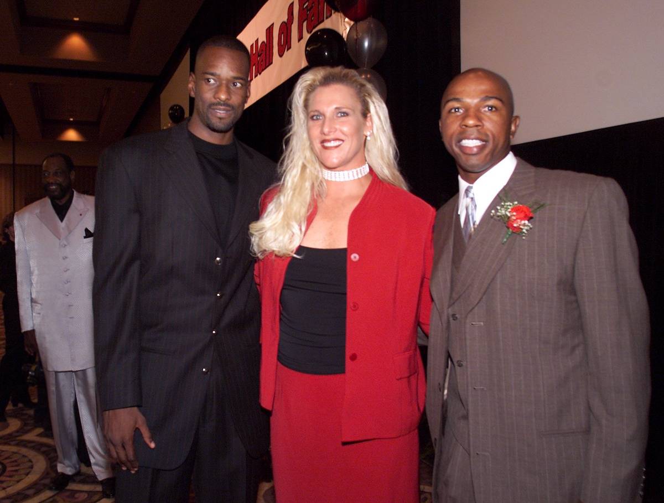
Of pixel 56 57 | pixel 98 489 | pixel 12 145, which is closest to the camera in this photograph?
pixel 98 489

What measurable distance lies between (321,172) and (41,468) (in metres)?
3.06

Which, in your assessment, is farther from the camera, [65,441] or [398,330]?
[65,441]

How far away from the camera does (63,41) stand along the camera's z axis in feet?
32.9

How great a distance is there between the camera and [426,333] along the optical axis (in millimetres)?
1953

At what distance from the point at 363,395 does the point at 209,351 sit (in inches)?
20.8

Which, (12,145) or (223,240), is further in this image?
(12,145)

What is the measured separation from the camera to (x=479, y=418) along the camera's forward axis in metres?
1.47

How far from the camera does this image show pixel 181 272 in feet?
5.86

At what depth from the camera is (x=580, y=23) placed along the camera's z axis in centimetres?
252

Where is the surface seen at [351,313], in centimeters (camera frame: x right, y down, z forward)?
(6, 19, 171)

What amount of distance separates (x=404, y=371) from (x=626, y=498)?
0.67 meters

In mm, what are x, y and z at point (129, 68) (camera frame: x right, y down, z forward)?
(-4139, -3739, 11211)

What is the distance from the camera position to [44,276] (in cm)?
339

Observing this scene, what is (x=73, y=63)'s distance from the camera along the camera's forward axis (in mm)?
10562

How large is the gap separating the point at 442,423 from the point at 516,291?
1.61 feet

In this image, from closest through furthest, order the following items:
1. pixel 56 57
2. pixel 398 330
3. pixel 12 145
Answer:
pixel 398 330, pixel 56 57, pixel 12 145

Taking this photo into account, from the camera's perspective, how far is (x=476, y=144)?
1560 mm

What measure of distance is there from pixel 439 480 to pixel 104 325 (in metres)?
1.14

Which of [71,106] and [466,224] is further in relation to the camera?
[71,106]

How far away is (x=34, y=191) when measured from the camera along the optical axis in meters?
18.0

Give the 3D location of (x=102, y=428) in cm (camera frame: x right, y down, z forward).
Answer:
(-75, 58, 180)

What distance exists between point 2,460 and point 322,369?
126 inches
